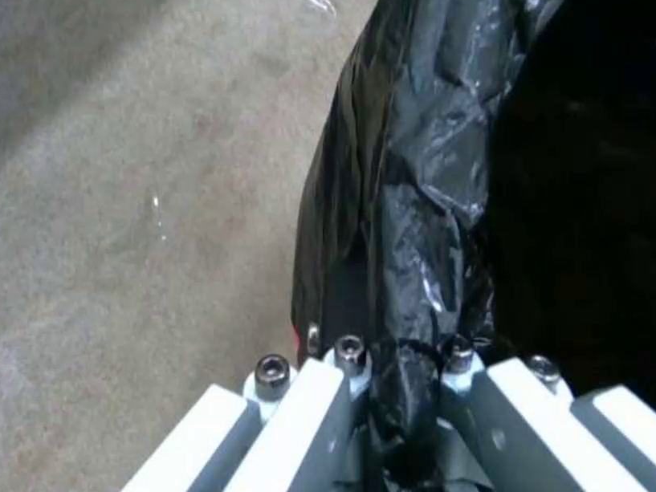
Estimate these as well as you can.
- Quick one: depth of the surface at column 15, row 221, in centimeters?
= 41.1
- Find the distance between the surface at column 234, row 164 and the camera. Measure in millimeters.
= 518
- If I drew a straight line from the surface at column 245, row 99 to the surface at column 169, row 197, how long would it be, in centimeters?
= 15.1
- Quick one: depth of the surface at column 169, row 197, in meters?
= 0.475
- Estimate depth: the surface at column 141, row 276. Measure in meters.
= 0.441
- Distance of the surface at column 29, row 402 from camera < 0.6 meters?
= Yes.
